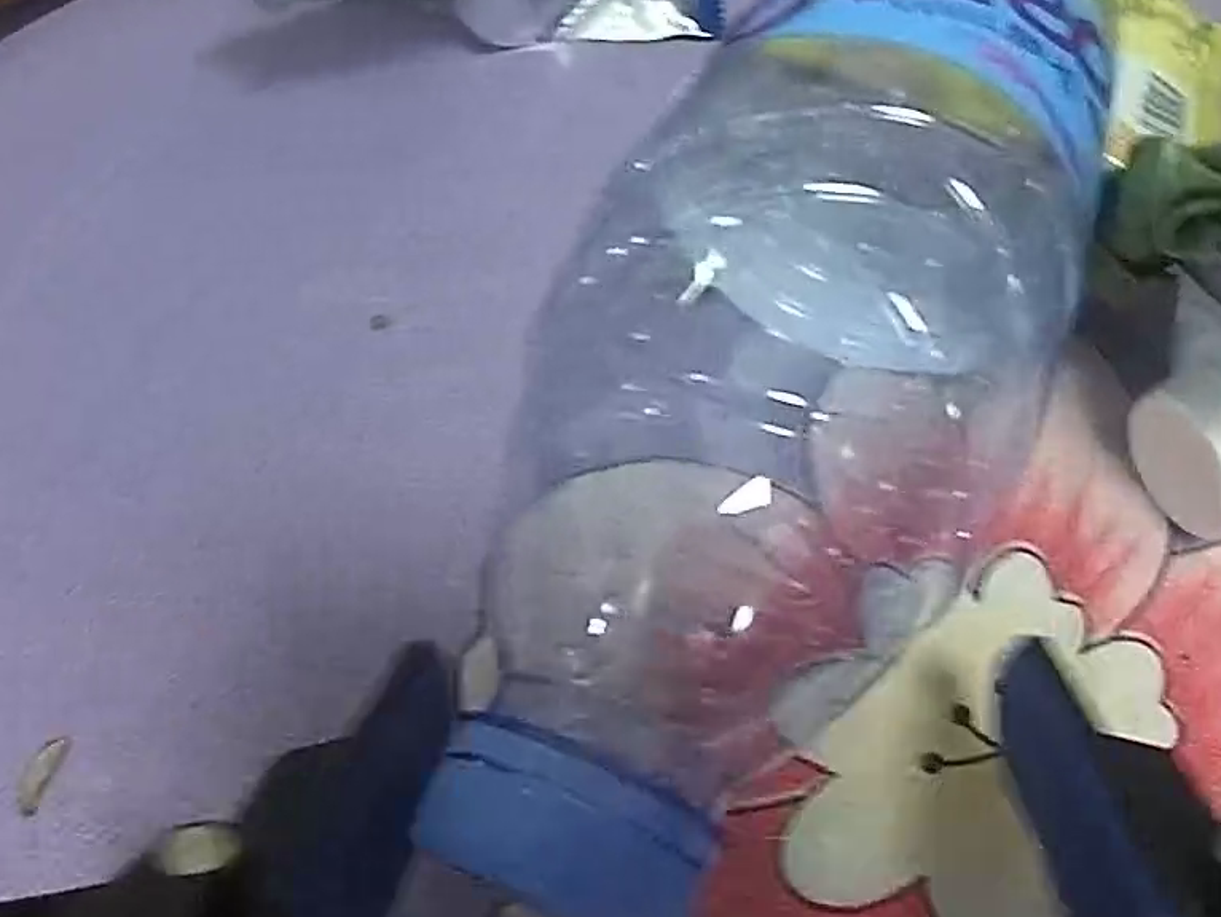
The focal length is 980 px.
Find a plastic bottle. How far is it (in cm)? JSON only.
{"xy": [810, 308], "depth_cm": 9.9}
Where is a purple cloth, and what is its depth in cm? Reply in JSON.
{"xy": [93, 423], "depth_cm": 15.8}
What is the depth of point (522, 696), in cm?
9.0
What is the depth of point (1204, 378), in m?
0.145
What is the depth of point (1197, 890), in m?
0.068
